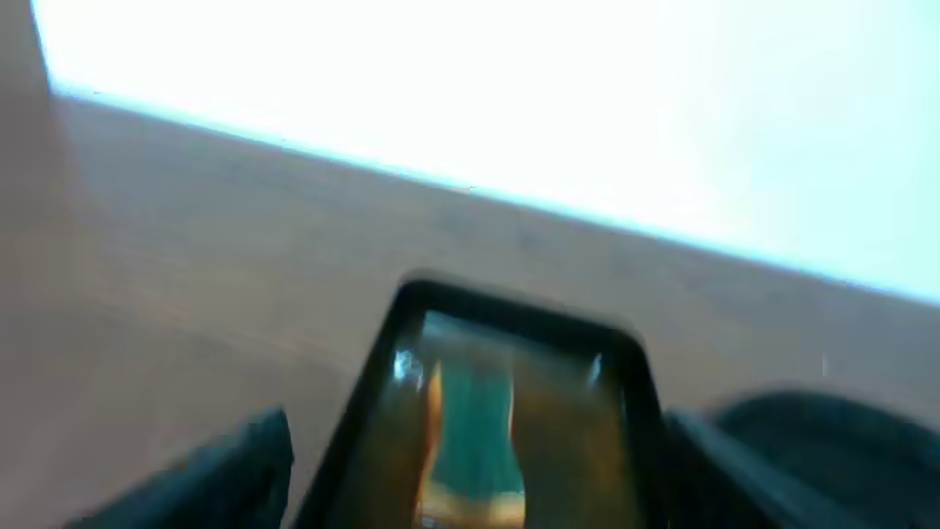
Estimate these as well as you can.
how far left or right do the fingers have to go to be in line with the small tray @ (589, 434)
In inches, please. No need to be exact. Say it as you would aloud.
right three inches
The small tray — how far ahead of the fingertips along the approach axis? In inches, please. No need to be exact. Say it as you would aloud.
six inches
